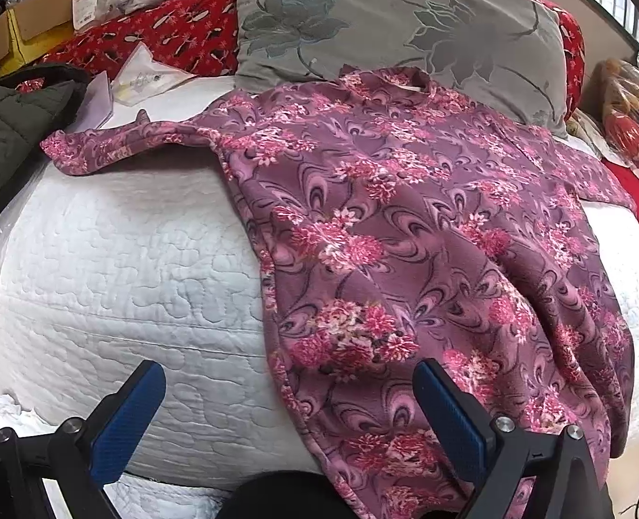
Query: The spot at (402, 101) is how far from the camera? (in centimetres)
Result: 33.6
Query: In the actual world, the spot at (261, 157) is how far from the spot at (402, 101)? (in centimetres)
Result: 23.7
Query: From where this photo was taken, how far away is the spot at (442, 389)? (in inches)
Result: 3.4
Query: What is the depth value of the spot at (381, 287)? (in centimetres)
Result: 18.4
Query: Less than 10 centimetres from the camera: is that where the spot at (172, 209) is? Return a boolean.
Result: False
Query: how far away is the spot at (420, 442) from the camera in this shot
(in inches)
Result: 5.5
